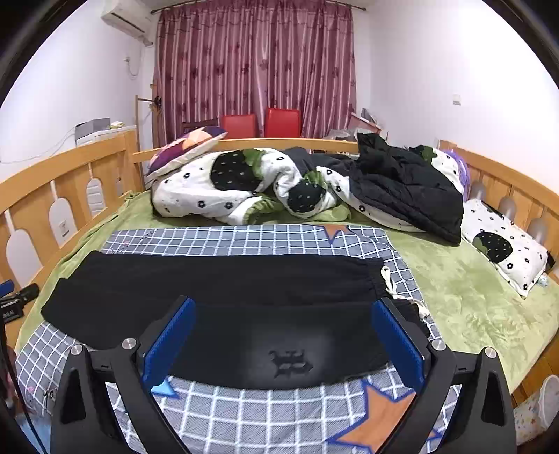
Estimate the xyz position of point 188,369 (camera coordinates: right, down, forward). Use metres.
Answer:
(-0.157, 0.217, 0.282)

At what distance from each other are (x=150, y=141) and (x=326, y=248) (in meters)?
2.526

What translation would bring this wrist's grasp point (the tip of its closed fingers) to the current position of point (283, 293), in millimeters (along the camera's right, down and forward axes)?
(-1, 83, 323)

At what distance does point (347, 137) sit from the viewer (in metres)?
1.836

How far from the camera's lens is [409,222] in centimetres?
70.7

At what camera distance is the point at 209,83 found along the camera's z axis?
179.4 centimetres

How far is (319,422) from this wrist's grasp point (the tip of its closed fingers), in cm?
25.4

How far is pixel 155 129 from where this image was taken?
1961 mm

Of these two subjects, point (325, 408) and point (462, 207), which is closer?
point (325, 408)

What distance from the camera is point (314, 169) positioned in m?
0.779

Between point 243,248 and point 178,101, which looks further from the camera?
point 178,101

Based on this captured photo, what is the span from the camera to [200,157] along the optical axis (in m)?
0.719

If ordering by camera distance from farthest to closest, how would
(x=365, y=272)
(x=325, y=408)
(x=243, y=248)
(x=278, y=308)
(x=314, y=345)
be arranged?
(x=243, y=248) > (x=365, y=272) > (x=278, y=308) > (x=314, y=345) > (x=325, y=408)

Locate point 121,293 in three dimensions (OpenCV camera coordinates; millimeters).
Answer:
(-389, 134, 398)

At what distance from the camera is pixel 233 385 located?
10.76 inches

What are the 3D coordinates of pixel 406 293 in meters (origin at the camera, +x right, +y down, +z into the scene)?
(0.300, 0.137, 0.457)

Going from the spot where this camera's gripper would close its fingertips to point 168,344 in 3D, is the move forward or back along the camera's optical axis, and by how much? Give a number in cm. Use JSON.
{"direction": "back", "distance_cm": 5.5}

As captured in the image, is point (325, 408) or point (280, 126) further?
point (280, 126)

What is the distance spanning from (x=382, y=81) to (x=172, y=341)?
8.724ft

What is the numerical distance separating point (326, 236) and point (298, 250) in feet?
0.359

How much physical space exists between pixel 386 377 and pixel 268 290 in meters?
0.303

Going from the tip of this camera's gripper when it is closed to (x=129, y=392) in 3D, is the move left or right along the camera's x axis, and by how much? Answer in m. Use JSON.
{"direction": "left", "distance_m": 0.050}

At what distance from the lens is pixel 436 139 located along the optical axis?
1178mm

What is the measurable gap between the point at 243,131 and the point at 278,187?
1.668 metres

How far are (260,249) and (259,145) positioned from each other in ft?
2.072

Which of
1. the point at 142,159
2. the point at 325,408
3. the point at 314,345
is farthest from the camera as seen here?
the point at 142,159

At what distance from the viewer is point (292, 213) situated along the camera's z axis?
2.547 feet
